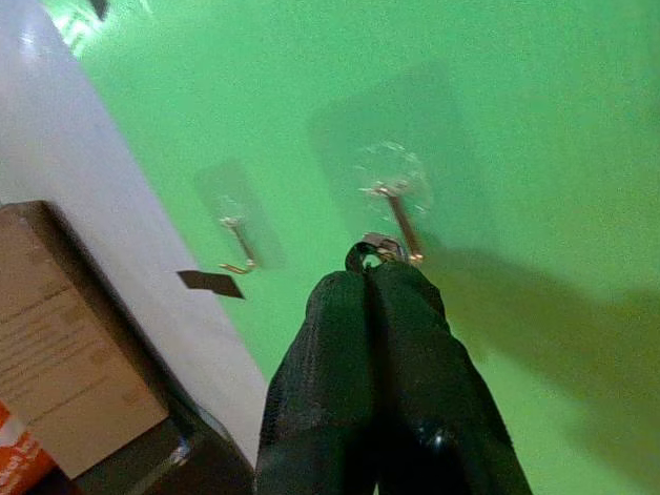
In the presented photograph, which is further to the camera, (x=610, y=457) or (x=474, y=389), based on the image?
(x=610, y=457)

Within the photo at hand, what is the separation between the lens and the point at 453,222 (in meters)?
0.11

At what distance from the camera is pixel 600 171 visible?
0.08m

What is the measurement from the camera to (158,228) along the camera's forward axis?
29.8 centimetres

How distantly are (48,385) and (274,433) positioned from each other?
0.68 metres

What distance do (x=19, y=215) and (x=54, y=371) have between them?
22.0cm

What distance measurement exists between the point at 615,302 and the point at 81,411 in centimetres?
71.3

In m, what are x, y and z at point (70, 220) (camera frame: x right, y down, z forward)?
(-0.344, -0.036, 0.560)

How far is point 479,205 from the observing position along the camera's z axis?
10.0 centimetres

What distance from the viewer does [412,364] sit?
64 millimetres

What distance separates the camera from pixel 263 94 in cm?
13.4

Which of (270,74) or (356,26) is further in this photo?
(270,74)

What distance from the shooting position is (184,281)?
1.071 ft

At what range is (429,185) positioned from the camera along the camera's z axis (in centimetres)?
10.7

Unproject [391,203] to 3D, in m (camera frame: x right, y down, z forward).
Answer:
(0.017, -0.012, 0.118)

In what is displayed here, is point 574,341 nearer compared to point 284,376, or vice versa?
point 284,376

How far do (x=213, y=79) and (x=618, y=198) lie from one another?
12.8 cm

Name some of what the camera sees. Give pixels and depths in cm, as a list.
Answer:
- hooks (397,210): 11.8 cm
